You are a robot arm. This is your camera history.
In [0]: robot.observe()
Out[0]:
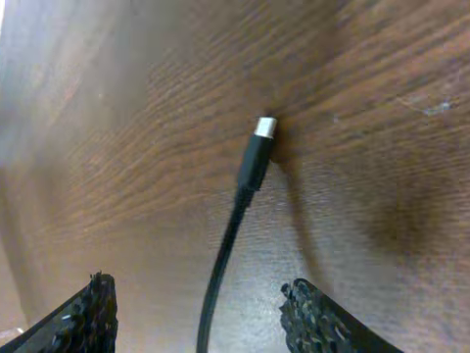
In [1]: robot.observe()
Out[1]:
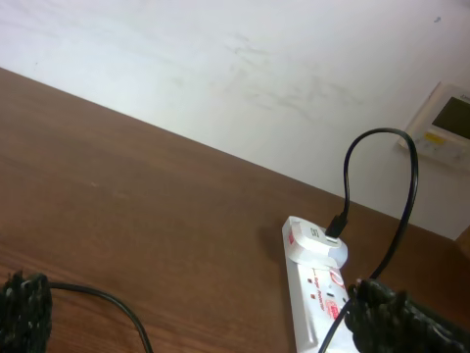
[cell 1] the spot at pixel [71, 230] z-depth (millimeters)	312
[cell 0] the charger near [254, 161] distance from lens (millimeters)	112
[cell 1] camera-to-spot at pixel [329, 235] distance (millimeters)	391
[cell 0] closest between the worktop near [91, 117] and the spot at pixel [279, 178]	spot at pixel [279, 178]
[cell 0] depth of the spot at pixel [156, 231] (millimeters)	191
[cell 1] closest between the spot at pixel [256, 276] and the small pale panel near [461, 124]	spot at pixel [256, 276]
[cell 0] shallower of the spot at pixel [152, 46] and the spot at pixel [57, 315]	spot at pixel [57, 315]
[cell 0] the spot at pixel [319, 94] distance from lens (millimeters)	102
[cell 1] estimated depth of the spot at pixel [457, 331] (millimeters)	68
